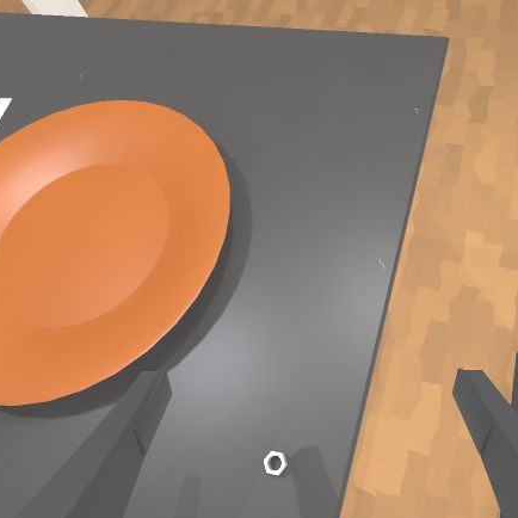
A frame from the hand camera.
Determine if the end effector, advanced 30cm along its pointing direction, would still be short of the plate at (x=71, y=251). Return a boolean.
false
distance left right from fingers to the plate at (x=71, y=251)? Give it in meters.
left by 0.158m
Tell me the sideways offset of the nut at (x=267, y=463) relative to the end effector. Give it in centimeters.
left by 2.1cm
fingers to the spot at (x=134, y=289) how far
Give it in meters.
0.150m
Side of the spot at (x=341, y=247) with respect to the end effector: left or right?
right
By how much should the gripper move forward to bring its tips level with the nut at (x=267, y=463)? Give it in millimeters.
19mm
